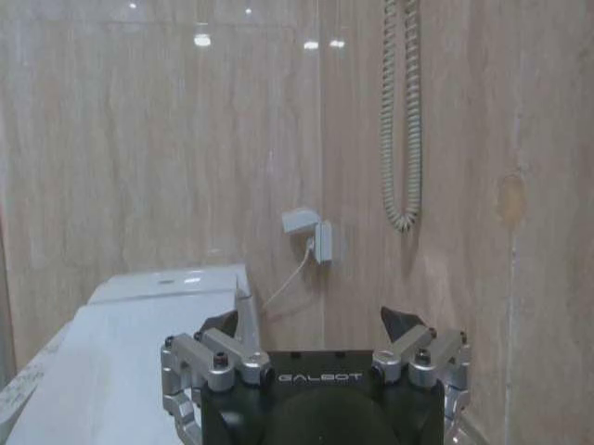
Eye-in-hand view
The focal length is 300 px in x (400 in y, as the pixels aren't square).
Is the surface at [95, 44] less than 500 mm from the camera?

No.

Who's farther from the camera here, the surface at [91, 255] or the surface at [46, 416]?

surface at [91, 255]

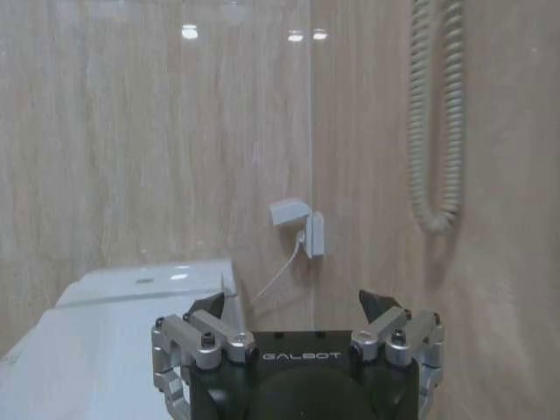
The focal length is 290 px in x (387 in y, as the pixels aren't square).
Is the surface at [457, 269] less than 590 mm from the camera?

Yes.

Who's farther from the camera here, the surface at [440, 52] or the surface at [101, 282]?

surface at [101, 282]

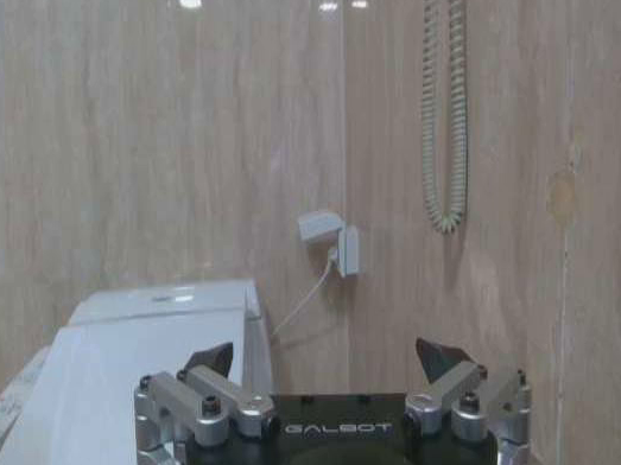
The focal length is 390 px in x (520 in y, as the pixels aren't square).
Is the surface at [94, 107] less than 600 mm from the camera?

No.

Who's farther from the camera here, the surface at [342, 84] or the surface at [507, 142]?

surface at [342, 84]

